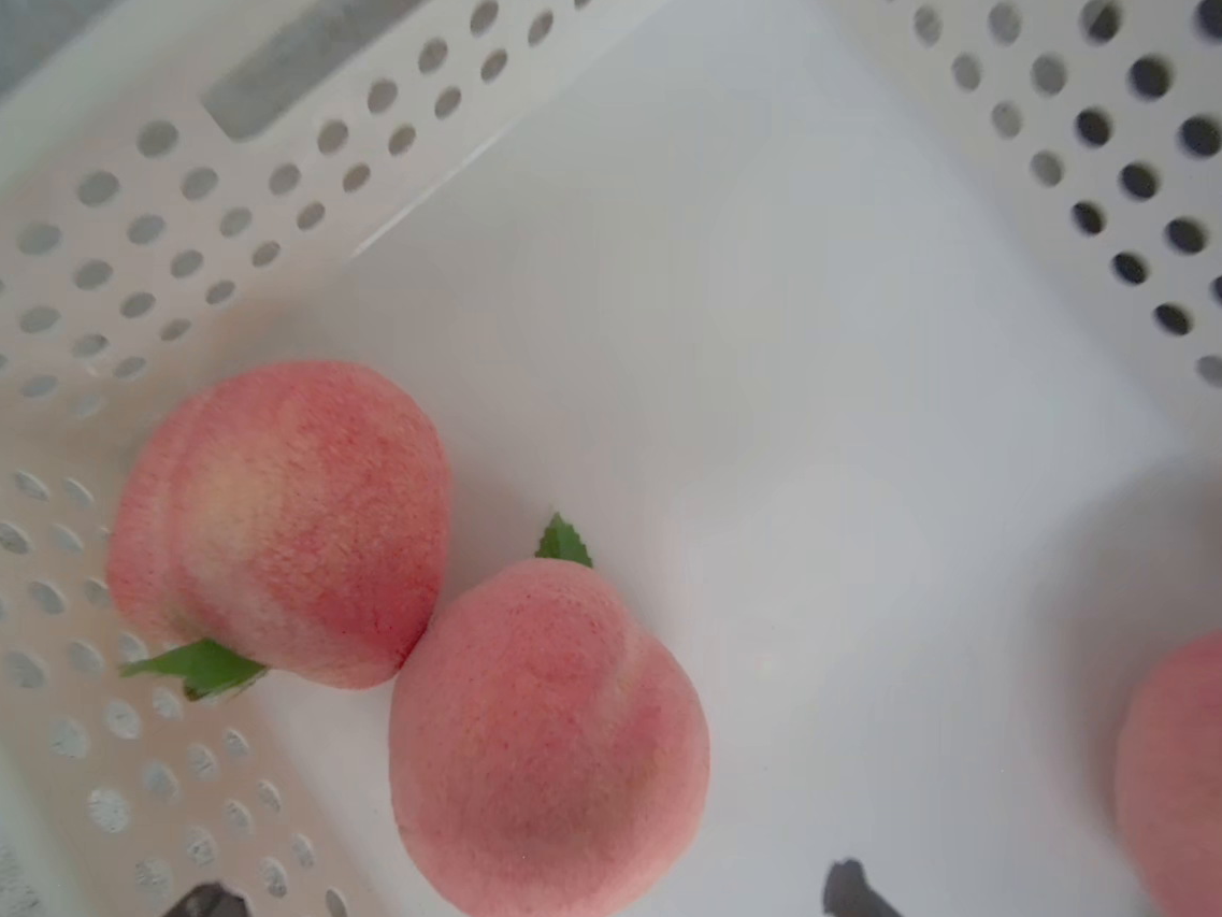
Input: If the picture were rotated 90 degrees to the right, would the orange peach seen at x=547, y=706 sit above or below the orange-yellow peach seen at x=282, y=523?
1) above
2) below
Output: 2
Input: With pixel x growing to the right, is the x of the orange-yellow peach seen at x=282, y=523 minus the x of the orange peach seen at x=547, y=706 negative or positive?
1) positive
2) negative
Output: 2
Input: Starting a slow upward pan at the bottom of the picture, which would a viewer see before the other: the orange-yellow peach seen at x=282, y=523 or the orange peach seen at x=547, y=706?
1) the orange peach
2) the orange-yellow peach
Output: 1
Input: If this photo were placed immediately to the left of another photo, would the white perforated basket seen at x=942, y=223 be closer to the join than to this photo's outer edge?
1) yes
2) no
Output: 1
